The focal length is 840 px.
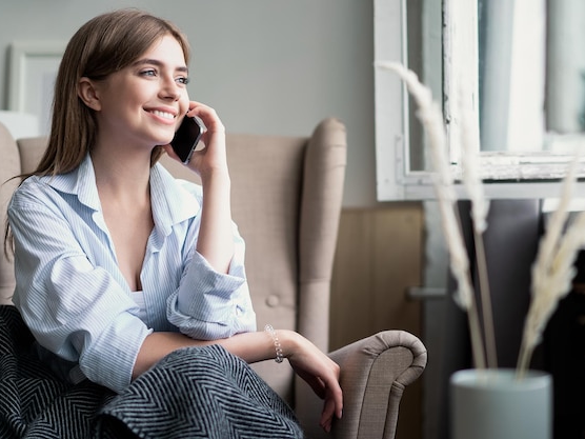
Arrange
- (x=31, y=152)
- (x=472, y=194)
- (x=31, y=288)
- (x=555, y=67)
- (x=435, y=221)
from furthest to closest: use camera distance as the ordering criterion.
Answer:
(x=555, y=67) → (x=435, y=221) → (x=31, y=152) → (x=31, y=288) → (x=472, y=194)

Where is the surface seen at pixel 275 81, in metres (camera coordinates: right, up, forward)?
(-0.05, 0.43, 2.64)

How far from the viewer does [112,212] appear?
161cm

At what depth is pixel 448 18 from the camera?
238cm

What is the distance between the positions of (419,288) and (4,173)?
48.7 inches

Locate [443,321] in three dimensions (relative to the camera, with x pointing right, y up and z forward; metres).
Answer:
(0.45, -0.31, 2.53)

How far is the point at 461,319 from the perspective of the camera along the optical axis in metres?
2.32

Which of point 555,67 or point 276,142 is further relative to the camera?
point 555,67

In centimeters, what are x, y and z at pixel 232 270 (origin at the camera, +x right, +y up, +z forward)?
(-11, -9, 154)

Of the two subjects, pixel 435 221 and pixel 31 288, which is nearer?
pixel 31 288

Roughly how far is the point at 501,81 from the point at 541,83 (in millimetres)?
223

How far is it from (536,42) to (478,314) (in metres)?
0.89

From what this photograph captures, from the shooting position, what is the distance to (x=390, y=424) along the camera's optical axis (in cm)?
144

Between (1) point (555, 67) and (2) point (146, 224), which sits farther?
(1) point (555, 67)

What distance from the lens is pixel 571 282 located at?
88.5 inches

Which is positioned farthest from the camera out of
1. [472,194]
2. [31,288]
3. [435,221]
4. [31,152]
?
[435,221]

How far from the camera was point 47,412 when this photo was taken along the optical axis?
1335 millimetres

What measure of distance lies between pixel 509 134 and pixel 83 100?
54.3 inches

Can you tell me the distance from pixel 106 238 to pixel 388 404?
0.59m

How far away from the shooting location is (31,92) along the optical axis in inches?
106

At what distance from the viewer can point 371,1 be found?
8.55ft

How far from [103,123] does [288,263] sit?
64 centimetres

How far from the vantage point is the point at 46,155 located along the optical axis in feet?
5.43
